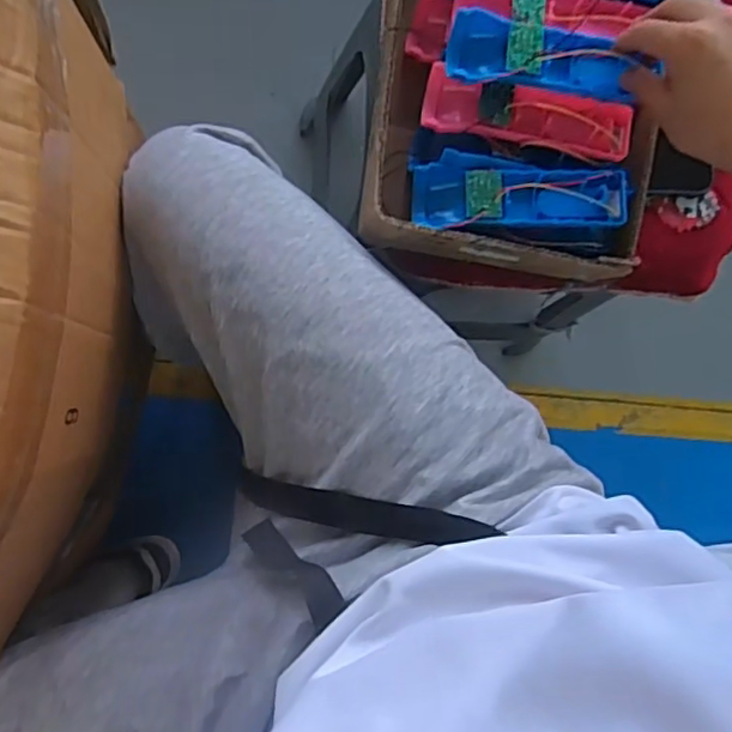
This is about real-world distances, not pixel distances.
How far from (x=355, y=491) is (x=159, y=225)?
0.237 metres

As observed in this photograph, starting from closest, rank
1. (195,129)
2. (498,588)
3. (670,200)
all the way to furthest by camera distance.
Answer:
(498,588)
(195,129)
(670,200)

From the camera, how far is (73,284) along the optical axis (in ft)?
1.318

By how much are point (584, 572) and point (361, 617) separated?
12.6cm

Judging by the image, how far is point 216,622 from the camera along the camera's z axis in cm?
48.1

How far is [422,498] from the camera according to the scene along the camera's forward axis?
461mm

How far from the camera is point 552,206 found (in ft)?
1.833

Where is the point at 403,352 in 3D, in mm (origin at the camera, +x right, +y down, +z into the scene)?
(23, -5, 485)

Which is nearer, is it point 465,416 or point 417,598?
point 417,598

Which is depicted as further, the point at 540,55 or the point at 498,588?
the point at 540,55

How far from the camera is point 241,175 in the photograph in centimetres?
51.8

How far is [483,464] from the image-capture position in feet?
1.541

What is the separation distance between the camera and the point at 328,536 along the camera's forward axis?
0.487 meters

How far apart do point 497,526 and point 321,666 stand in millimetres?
137

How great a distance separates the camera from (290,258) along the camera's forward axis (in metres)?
0.496

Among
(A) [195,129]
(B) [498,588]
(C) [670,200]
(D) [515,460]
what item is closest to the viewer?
(B) [498,588]

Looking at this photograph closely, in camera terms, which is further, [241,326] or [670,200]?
[670,200]

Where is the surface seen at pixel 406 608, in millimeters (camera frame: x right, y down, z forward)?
(21, 137, 384)

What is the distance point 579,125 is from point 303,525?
0.366 m

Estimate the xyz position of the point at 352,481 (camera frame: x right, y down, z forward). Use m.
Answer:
(-0.011, 0.083, 0.480)

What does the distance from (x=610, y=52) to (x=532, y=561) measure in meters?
0.375

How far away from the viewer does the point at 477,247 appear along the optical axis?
1.787 feet

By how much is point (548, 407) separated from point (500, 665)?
0.857m
